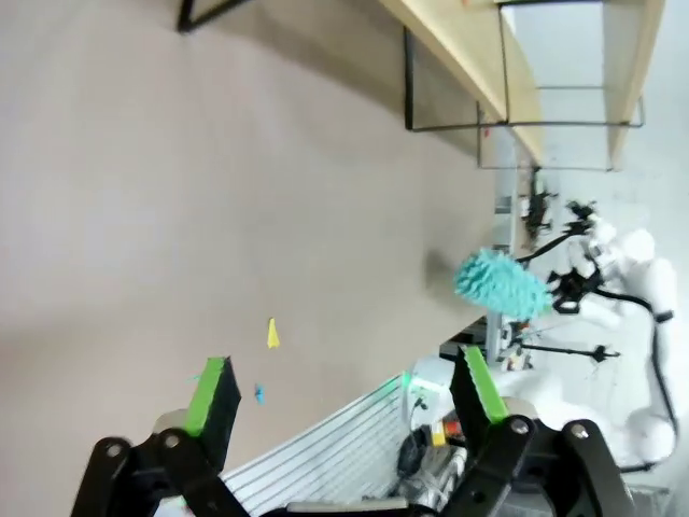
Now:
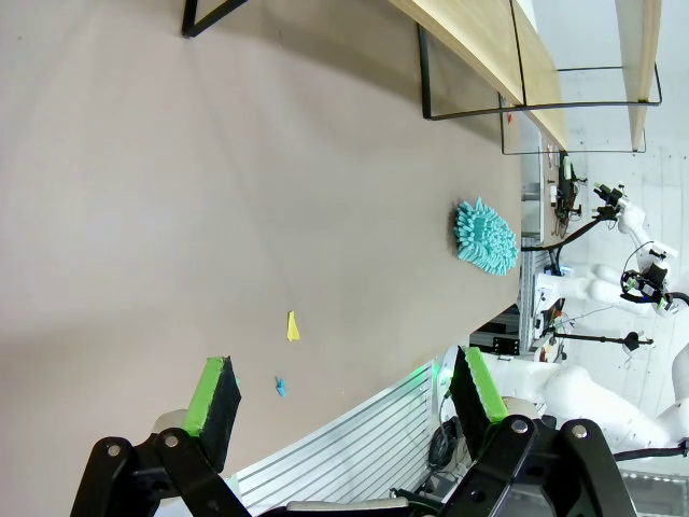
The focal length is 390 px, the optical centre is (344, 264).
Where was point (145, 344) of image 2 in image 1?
[127, 347]
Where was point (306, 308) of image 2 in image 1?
[286, 315]
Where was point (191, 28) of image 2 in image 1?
[187, 24]
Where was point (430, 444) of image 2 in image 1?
[399, 451]
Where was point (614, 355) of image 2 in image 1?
[581, 367]
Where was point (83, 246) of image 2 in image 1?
[67, 243]
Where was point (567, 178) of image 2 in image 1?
[538, 193]
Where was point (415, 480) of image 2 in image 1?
[385, 487]
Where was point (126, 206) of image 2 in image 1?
[112, 204]
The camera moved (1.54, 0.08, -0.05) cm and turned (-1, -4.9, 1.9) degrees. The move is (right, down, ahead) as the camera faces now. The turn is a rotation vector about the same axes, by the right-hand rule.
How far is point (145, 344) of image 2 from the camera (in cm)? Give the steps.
Same point in image 1: (127, 347)
Lens distortion: too large to triangulate
Estimated depth ≈ 26.9 cm
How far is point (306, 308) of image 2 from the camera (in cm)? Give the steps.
Same point in image 1: (286, 315)
Lens distortion: small
Without the rotation = (286, 315) rotated by (1, 4.9, -1.9) degrees = (321, 309)
Shift in x = 321 - 306 = 15 px
Pixels from centre = 321 - 344 = -23 px
Depth = (focal length × move right - pixels from centre × move ahead) / shift = (390 × 1.54 - (-23) × (-0.05)) / 15 = (600.6 - 1.15) / 15 = 599.45 / 15 = 40.0 cm
